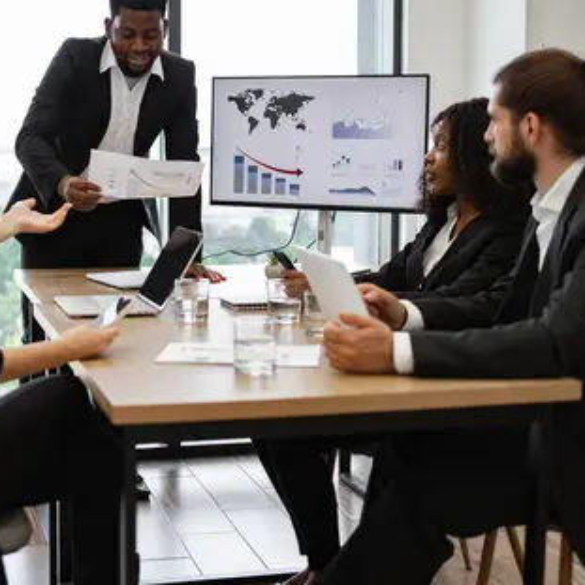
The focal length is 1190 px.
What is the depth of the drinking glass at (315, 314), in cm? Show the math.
Opposite edges: (302, 297), (320, 335)
Physical size: about 9.5 cm
Size in the image = sqrt((320 - 302)^2 + (335 - 297)^2) = 42 px
Depth = focal length * physical size / size in the image = 1190 * 9.5 / 42 = 269.2 cm
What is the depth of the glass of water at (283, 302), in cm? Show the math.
Opposite edges: (283, 278), (283, 325)
Physical size: about 11.2 cm
Size in the image = 325 - 278 = 47 px
Depth = focal length * physical size / size in the image = 1190 * 11.2 / 47 = 283.6 cm
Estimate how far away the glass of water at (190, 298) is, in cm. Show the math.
Opposite edges: (190, 278), (190, 323)
Physical size: about 10.4 cm
Size in the image = 323 - 278 = 45 px
Depth = focal length * physical size / size in the image = 1190 * 10.4 / 45 = 275.0 cm
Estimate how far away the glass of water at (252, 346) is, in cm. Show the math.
Opposite edges: (254, 315), (254, 377)
Physical size: about 10.2 cm
Size in the image = 377 - 315 = 62 px
Depth = focal length * physical size / size in the image = 1190 * 10.2 / 62 = 195.8 cm
